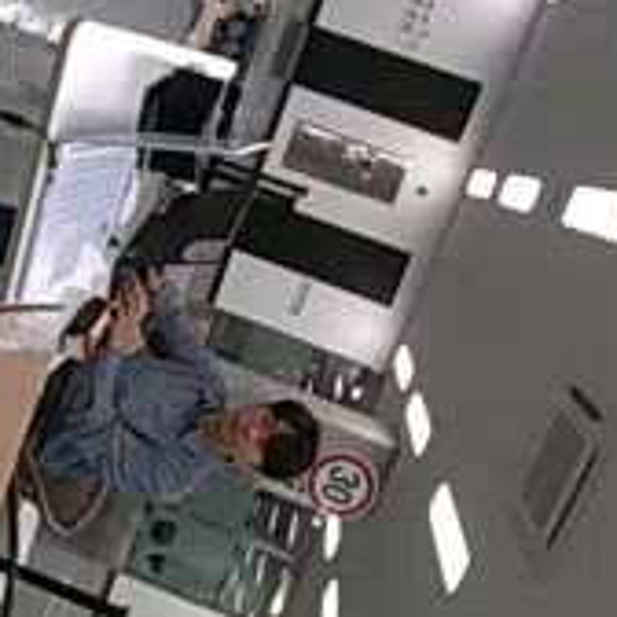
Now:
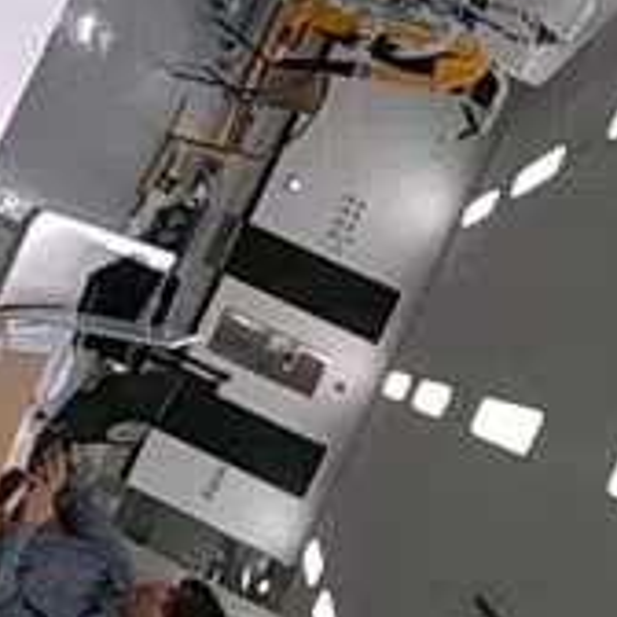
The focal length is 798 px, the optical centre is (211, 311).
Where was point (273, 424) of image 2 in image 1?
[355, 235]
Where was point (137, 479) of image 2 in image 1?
[224, 301]
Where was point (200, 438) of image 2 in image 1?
[281, 256]
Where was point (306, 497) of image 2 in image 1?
[393, 306]
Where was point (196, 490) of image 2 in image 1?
[283, 306]
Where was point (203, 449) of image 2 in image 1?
[286, 266]
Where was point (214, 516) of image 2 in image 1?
[303, 329]
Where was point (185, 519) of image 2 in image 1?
[274, 335]
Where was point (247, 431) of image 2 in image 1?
[329, 244]
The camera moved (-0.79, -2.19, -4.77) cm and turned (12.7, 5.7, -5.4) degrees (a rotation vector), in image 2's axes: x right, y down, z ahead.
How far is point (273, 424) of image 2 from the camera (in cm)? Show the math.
Same point in image 1: (355, 235)
Lens distortion: small
Corrected for the turn = (355, 235) rotated by (-12.7, -5.7, 5.4) degrees = (273, 422)
Disparity in y = 422 − 424 = -2 px, too small to triangulate
Depth by eye ≈ 841.1 cm
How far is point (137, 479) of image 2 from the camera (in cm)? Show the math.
Same point in image 1: (224, 301)
Lens distortion: small
Corrected for the turn = (224, 301) rotated by (-12.7, -5.7, 5.4) degrees = (136, 478)
Disparity in x = 136 − 137 = -1 px, too small to triangulate
Depth by eye ≈ 840.6 cm
